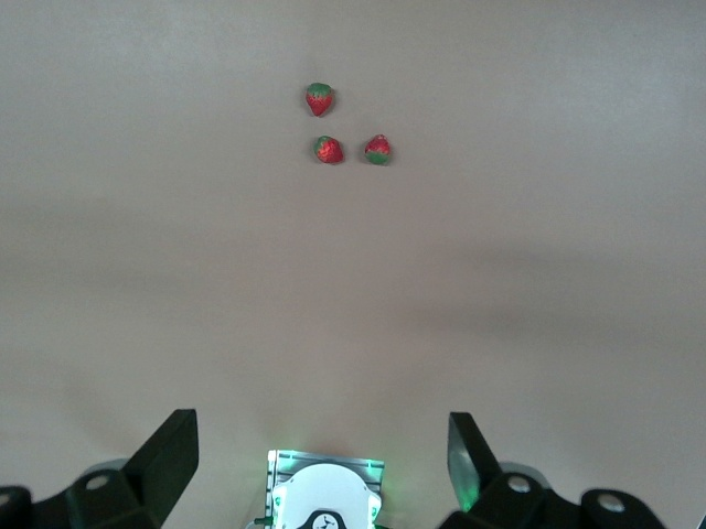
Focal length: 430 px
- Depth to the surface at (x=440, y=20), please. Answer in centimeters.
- 50.8 cm, roughly.
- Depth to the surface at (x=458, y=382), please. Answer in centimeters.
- Somewhere near 66.7 cm.
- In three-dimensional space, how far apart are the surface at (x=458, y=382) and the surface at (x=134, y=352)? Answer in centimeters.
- Straight line: 50.8 cm.
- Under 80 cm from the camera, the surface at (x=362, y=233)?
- Yes.
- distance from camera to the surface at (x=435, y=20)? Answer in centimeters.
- 50.8 cm.
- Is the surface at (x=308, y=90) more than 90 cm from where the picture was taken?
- No.
